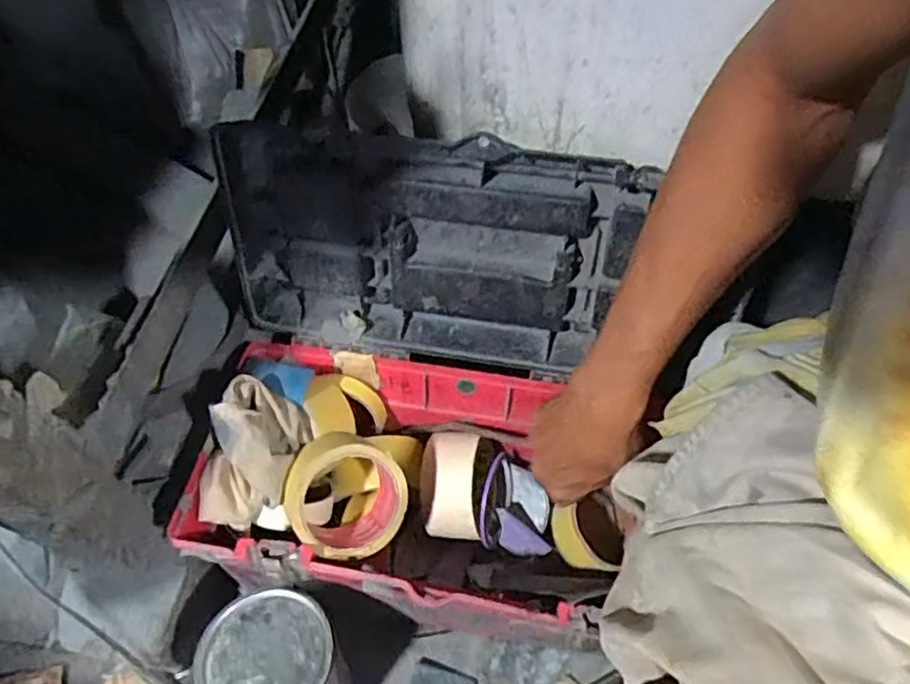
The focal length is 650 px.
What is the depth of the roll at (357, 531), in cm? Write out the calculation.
Endpoints: (345, 433), (345, 560)
Physical size ≈ 10.8 cm
Size in the image = 560 - 433 = 127 px
Depth = focal length · physical size / size in the image = 650 · 10.8 / 127 = 55.3 cm
